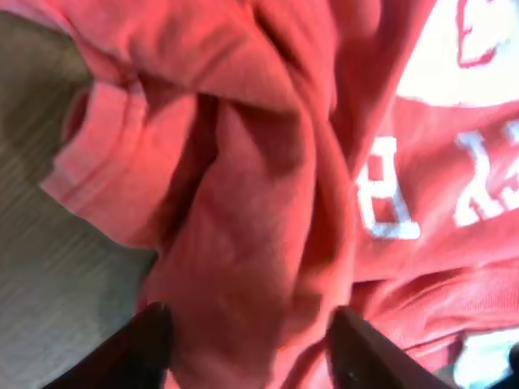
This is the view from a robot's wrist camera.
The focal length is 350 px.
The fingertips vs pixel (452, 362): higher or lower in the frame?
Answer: The fingertips are higher in the frame.
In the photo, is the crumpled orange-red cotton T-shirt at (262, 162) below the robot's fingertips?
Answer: No.
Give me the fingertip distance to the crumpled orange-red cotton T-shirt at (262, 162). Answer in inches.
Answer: The fingertips are 2 in from the crumpled orange-red cotton T-shirt at (262, 162).
